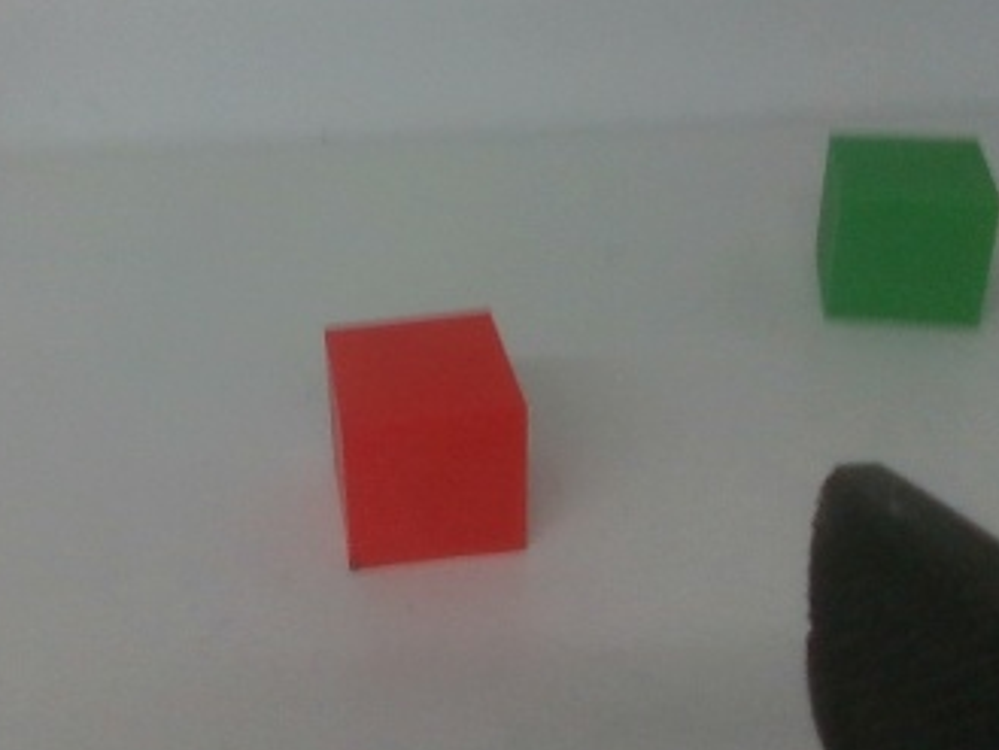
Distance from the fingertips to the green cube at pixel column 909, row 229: 0.386 meters.
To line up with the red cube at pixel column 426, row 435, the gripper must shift right.
